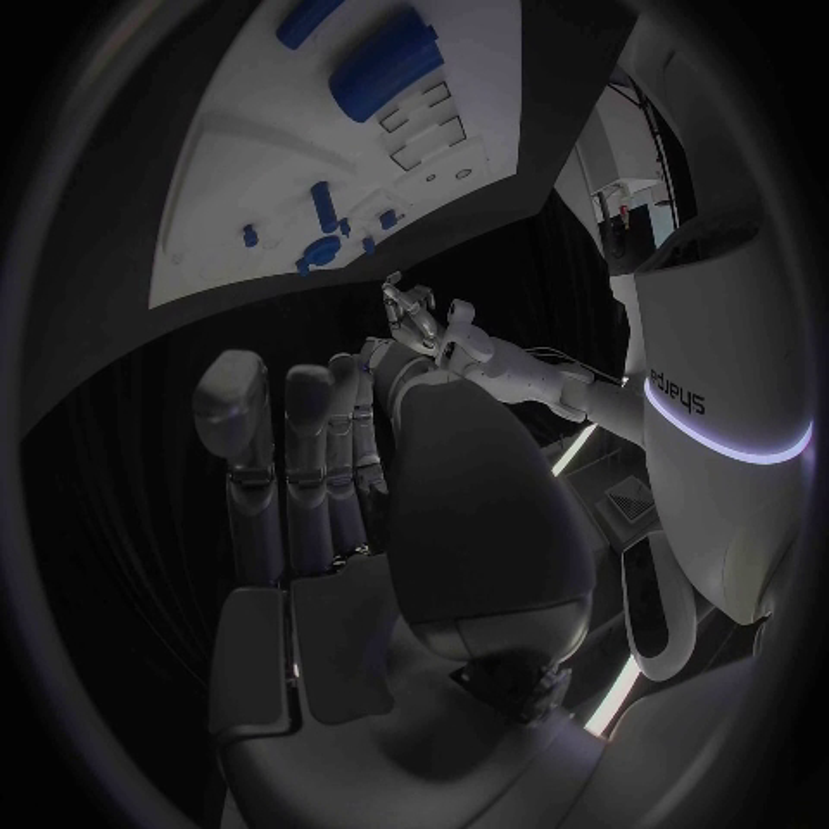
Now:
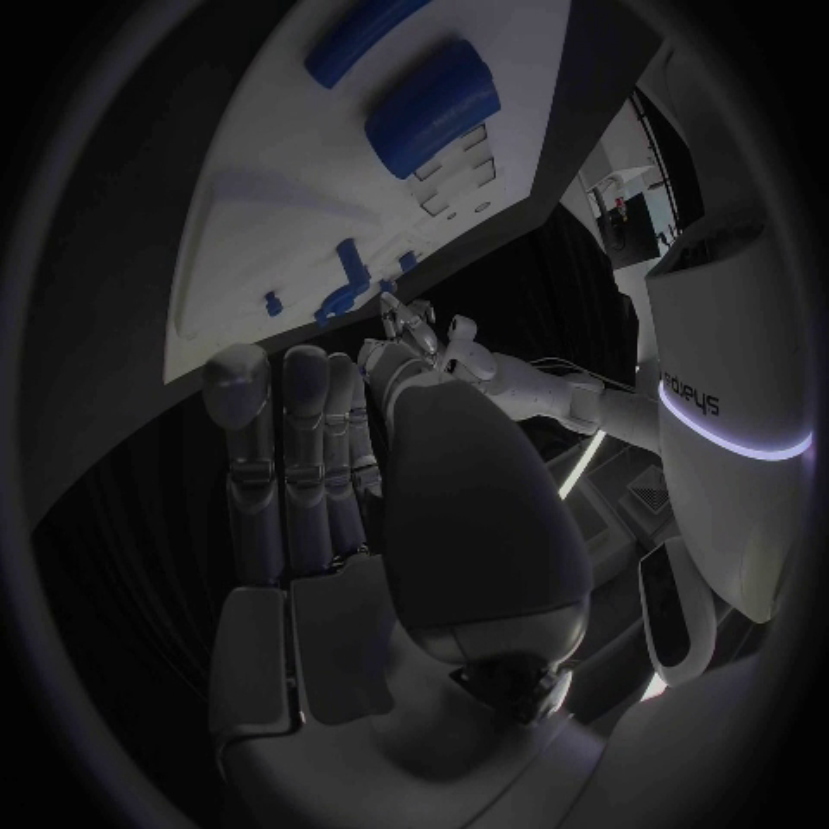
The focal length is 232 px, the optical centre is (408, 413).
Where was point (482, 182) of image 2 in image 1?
[452, 141]
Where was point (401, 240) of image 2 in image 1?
[380, 196]
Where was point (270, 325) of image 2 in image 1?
[251, 264]
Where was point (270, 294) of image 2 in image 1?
[248, 227]
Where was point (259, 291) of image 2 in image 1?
[239, 222]
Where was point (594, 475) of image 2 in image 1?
[574, 477]
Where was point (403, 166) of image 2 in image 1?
[359, 109]
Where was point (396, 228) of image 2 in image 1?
[374, 183]
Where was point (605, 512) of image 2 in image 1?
[581, 511]
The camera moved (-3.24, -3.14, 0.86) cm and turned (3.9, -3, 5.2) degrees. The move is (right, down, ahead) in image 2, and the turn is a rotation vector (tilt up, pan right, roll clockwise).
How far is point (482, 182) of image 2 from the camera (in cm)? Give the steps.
Same point in image 1: (452, 141)
Lens distortion: too large to triangulate
Depth ≈ 15.6 cm
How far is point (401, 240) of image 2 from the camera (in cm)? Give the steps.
Same point in image 1: (380, 196)
Lens distortion: too large to triangulate
Depth ≈ 25.2 cm
